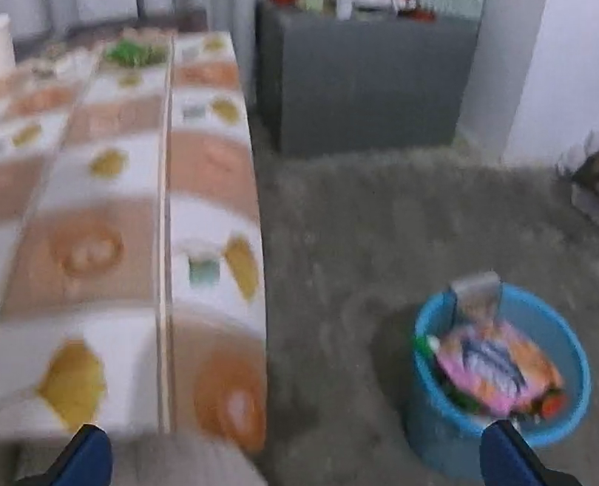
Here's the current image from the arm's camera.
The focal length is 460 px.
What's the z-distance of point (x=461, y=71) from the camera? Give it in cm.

It's 118.7 cm away.

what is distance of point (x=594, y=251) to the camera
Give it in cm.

It's about 103.4 cm away.

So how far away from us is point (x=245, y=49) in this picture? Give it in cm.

Roughly 126.1 cm from the viewpoint.

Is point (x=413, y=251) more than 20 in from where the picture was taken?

Yes

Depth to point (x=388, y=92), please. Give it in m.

Roughly 1.184 m.

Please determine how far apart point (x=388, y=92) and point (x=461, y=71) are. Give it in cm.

Roughly 23.5 cm.

